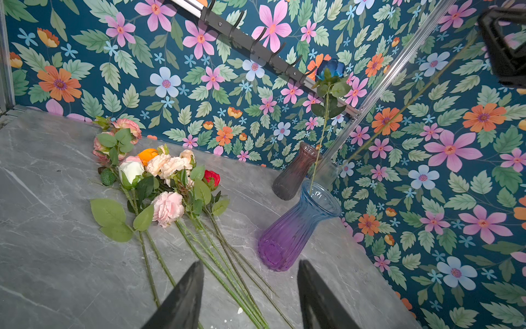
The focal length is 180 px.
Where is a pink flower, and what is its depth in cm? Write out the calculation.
Location: (453, 150)
Edge pixels: (446, 130), (458, 170)
Apparent size = sqrt((458 - 446)**2 + (170 - 130)**2) = 42 px
Actual size ~ 14.0 cm
Distance from the camera = focal length * actual size / apparent size = 180 * 14.0 / 42 = 60.0 cm
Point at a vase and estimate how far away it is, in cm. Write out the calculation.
Location: (283, 239)
Edge pixels: (268, 266), (327, 190)
Apparent size = sqrt((327 - 268)**2 + (266 - 190)**2) = 96 px
Actual size ~ 23.1 cm
Distance from the camera = focal length * actual size / apparent size = 180 * 23.1 / 96 = 43.3 cm
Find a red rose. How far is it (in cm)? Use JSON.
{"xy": [211, 175], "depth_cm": 56.8}
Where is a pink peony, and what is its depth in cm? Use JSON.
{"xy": [168, 208], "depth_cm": 39.9}
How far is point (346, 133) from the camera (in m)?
0.963
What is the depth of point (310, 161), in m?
0.678
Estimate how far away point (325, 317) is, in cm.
6.2
